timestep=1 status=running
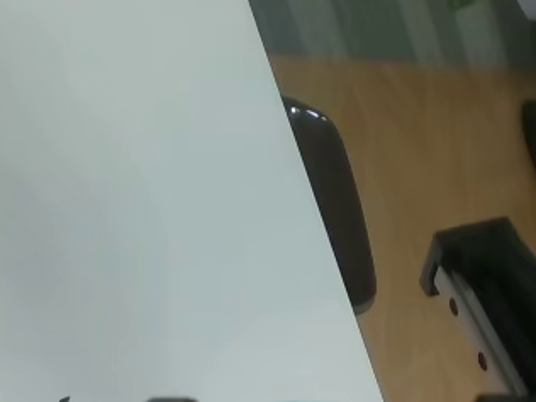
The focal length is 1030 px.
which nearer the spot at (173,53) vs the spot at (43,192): the spot at (43,192)
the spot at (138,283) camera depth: 452 mm
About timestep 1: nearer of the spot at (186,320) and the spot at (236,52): the spot at (186,320)
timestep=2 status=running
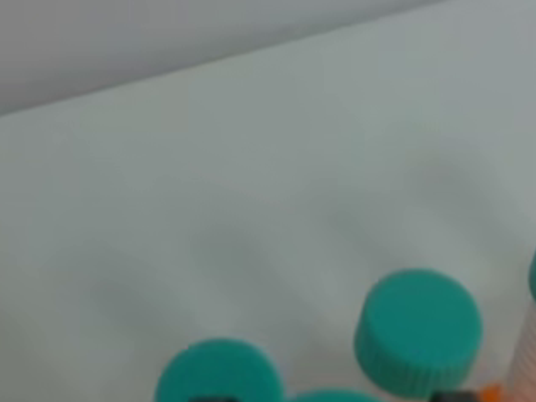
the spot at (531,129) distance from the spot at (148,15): 147 mm
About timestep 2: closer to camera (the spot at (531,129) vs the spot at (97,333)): the spot at (97,333)
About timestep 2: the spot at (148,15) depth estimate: 383 mm
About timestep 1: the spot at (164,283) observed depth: 466 mm
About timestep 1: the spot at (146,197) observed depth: 476 mm
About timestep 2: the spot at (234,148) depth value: 367 mm
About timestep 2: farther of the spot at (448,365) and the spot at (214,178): the spot at (214,178)
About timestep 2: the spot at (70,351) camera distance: 303 mm
